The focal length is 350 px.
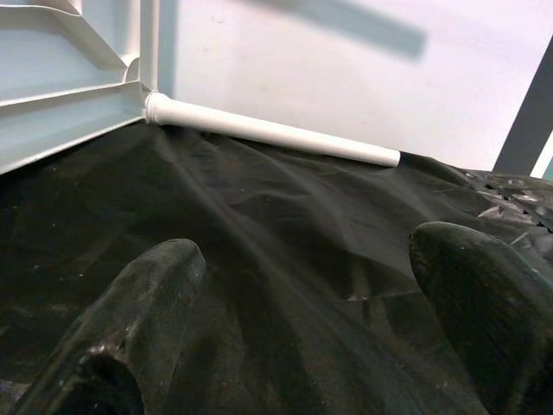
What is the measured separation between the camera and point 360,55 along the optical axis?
0.55 metres

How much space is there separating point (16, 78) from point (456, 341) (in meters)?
0.36

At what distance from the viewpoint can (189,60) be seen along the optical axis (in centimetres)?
56.7

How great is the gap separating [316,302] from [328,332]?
0.082 feet

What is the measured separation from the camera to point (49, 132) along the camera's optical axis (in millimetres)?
343

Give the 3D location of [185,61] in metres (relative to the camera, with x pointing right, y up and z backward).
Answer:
(-0.148, 0.231, -0.568)

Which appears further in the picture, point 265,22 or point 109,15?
point 265,22

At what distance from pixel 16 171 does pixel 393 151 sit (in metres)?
0.46

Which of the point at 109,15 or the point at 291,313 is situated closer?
the point at 291,313

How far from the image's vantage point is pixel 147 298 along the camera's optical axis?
0.07 metres

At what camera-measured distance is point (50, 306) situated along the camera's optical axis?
0.18 metres

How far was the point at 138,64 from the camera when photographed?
47.3cm

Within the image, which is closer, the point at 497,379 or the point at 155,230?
the point at 497,379

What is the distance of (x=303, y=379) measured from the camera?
159 millimetres

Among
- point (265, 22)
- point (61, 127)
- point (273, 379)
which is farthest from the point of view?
point (265, 22)

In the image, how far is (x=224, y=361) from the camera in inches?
6.46

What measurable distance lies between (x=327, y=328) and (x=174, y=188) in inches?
8.54

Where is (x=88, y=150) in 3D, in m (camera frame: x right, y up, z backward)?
(-0.213, 0.061, -0.395)

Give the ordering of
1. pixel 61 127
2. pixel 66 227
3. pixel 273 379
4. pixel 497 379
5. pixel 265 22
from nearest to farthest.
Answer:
pixel 497 379 < pixel 273 379 < pixel 66 227 < pixel 61 127 < pixel 265 22

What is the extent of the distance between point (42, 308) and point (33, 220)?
0.10 m

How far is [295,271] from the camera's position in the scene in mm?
238

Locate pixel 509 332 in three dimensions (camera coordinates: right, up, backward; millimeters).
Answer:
(42, -23, -62)

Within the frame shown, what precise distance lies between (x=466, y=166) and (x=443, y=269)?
0.60 metres
